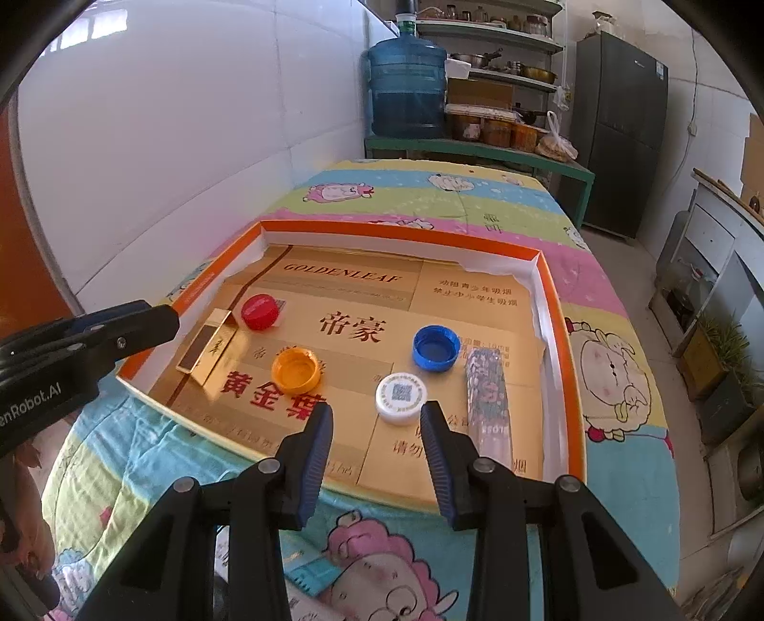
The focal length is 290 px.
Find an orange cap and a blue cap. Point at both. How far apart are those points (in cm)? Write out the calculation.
Orange cap: at (295, 369), depth ≈ 18.5 cm
Blue cap: at (436, 347), depth ≈ 19.2 cm
Offset across the image ≈ 9.3 cm
Depth offset = 19.2 − 18.5 = 0.7 cm
Distance = √(offset across the image² + depth offset²) = √(9.3² + 0.7²) = 9.3 cm
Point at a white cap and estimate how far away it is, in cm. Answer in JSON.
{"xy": [400, 392], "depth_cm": 16.4}
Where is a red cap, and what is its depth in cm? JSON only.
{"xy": [259, 312], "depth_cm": 21.1}
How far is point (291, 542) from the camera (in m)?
0.110
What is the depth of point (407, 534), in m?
0.118
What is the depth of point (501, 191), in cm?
46.1
